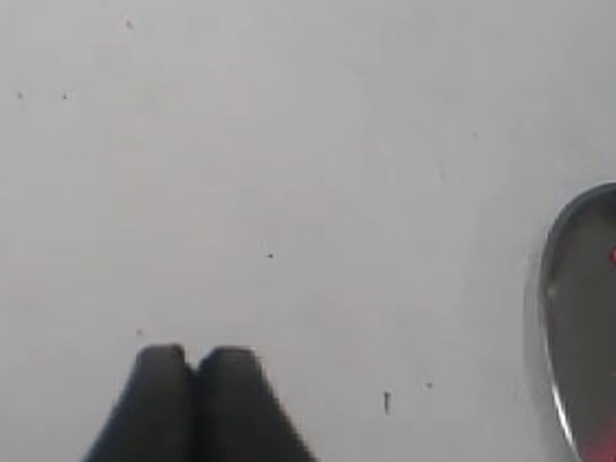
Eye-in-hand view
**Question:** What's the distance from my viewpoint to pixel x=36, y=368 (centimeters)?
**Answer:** Maybe 26.1 centimetres.

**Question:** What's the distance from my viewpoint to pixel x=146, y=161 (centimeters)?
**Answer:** Maybe 32.7 centimetres.

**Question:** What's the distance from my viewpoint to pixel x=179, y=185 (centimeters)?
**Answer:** Maybe 33.0 centimetres.

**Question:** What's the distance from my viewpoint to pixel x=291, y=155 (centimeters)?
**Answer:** Maybe 37.6 centimetres.

